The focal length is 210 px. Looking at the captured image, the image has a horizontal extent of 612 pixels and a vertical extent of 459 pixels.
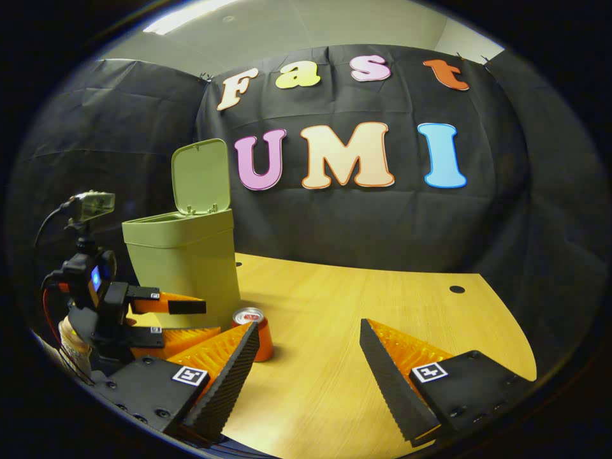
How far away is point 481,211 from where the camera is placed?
56.4 centimetres

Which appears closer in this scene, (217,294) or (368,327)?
(368,327)

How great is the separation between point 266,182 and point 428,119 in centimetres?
73.7

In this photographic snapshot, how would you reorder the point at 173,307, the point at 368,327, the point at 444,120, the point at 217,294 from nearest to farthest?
the point at 368,327
the point at 173,307
the point at 217,294
the point at 444,120

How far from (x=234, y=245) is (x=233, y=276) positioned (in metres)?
0.645

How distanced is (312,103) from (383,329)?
94.7 centimetres

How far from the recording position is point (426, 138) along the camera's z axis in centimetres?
61.2

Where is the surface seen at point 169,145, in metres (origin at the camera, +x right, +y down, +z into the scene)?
(-0.690, -0.513, 0.823)

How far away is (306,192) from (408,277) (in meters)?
0.525

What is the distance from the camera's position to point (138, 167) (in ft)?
2.490

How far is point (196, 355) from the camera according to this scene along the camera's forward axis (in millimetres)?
82

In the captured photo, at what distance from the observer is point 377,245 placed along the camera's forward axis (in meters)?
0.744

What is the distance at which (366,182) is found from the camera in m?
0.728

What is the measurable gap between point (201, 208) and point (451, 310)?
0.673 metres

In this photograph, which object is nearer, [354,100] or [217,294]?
[217,294]

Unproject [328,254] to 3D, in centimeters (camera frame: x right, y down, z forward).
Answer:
(9.1, 10.8, 82.4)

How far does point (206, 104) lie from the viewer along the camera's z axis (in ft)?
2.832

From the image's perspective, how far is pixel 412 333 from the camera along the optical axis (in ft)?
1.142

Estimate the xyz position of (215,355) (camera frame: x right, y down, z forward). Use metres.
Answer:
(-0.050, 0.075, 0.085)

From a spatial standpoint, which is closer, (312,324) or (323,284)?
(312,324)

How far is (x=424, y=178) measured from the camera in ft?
2.105

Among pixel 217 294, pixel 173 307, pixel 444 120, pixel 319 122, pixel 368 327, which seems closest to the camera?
pixel 368 327

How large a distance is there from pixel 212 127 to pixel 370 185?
2.782 feet
